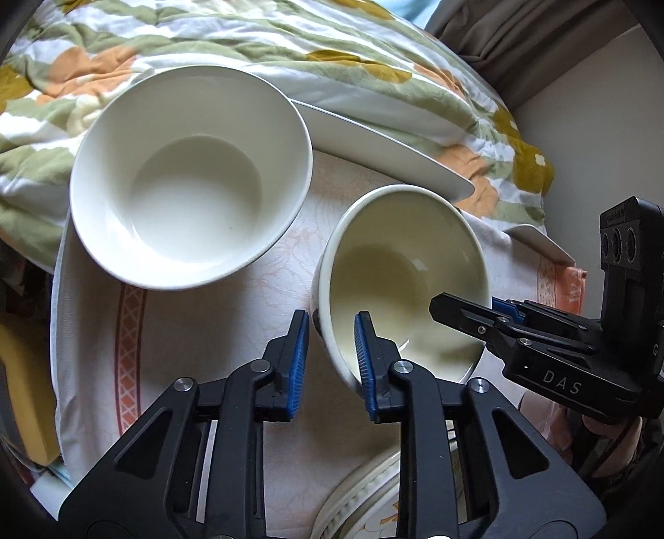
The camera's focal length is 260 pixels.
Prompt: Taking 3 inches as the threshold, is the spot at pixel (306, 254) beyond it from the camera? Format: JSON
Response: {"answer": true}

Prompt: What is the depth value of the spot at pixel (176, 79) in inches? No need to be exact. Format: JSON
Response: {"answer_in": 4}

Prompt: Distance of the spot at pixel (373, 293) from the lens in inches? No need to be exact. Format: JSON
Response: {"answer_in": 6}

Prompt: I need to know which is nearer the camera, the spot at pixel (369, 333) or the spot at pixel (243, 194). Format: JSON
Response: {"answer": "spot at pixel (369, 333)"}

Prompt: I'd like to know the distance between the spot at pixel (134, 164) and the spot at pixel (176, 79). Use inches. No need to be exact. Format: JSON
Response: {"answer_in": 2}

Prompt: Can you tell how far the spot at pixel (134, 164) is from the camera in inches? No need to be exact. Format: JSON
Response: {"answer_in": 4}

